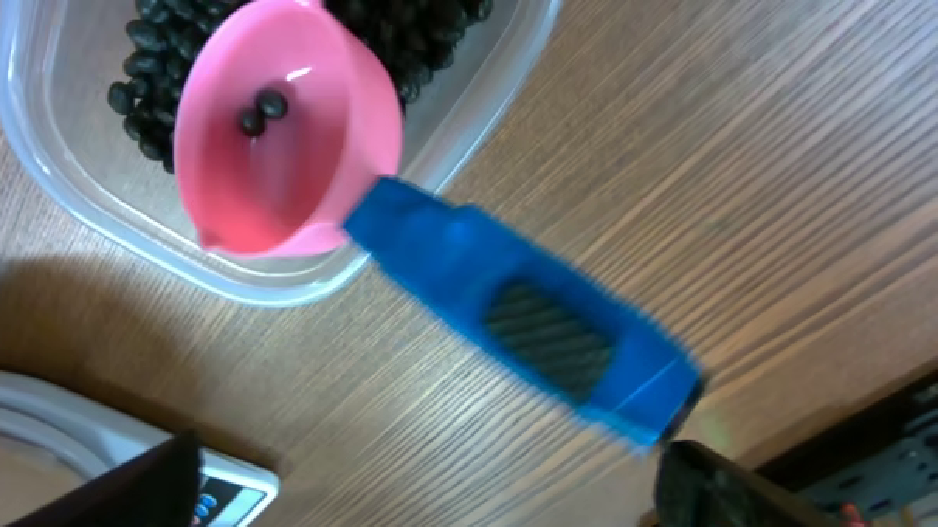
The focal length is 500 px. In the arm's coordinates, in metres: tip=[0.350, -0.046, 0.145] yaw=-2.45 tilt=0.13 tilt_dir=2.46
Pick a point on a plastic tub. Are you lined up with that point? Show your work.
Plastic tub: pixel (61, 41)
Where the gripper would land: (429, 172)
Offset right in the picture ≈ -0.102 m
Offset up in the picture ≈ 0.062 m
Picture right, in the arm's axes = (cos(yaw), sin(yaw)) = (cos(-2.45), sin(-2.45)) = (-0.770, -0.638)
Picture up, in the arm's axes = (-sin(yaw), cos(yaw)) = (0.638, -0.770)
Move = offset right × picture right + offset up × picture up = -0.102 × (-0.770, -0.638) + 0.062 × (0.638, -0.770) = (0.118, 0.017) m
Goal = tip + move = (0.350, -0.046) + (0.118, 0.017) = (0.468, -0.029) m
Length of the move = √(0.118² + 0.017²) = 0.119 m
Lined up (within 0.02 m)? 0.119 ≥ 0.02, so no
